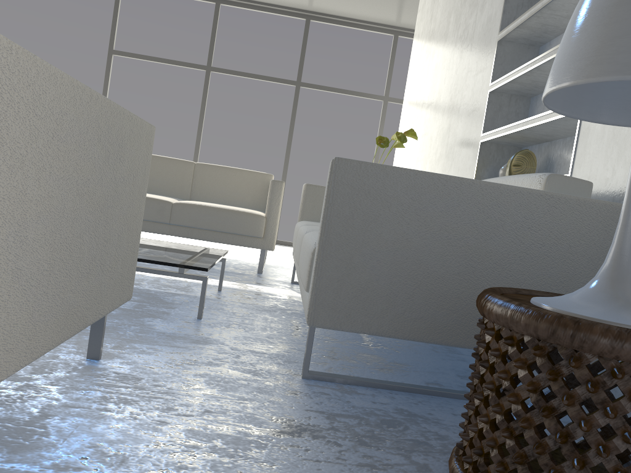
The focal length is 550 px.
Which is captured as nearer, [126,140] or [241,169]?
[126,140]

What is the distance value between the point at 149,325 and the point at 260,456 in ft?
2.94

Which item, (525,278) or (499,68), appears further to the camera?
(499,68)

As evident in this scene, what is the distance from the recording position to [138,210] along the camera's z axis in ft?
4.25

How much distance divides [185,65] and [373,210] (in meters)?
4.94

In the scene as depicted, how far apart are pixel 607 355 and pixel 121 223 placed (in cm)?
94

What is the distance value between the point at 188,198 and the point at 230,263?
64 centimetres

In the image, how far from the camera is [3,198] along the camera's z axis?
2.17 ft

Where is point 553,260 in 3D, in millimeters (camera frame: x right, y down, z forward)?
(620, 64, 1426)

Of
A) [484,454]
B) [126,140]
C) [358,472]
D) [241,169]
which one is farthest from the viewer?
[241,169]

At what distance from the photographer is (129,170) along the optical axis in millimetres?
1174

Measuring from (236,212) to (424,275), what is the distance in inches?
83.1

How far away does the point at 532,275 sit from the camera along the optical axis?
1.42 metres

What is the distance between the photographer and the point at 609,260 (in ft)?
3.10

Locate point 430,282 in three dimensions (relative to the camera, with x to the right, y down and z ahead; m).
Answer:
(0.30, 0.12, 1.41)

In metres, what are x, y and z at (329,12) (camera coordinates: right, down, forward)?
(0.15, -2.34, 5.70)

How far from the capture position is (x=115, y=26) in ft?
18.7

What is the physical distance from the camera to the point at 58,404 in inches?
41.8

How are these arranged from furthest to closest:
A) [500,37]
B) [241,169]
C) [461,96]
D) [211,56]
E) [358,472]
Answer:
1. [211,56]
2. [241,169]
3. [461,96]
4. [500,37]
5. [358,472]

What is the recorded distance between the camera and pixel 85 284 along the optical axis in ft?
3.30

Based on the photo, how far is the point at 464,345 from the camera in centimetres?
143

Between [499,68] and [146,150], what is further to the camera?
[499,68]

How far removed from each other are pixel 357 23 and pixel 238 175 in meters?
2.83
